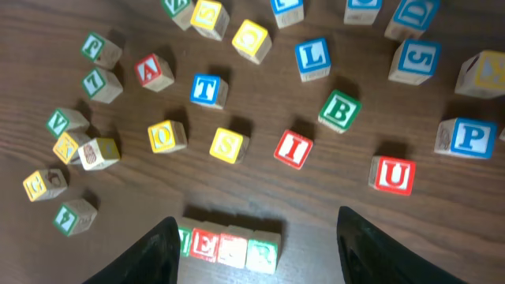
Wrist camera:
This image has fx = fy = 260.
Turning the picture 90 degrees clockwise into portrait, which half would hold the block at (465, 135), the bottom or top? Return JSON. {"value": "bottom"}
Viewed from the camera, which direction does the block at (465, 135) move if it trades places with the red-edged cube at (295, 145): left or right? Return JSON. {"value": "left"}
Would a leftward sideways sweep of the gripper, in the camera's view, be the direction that could clip the red-edged cube at (295, 145)? Return JSON. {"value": "no"}
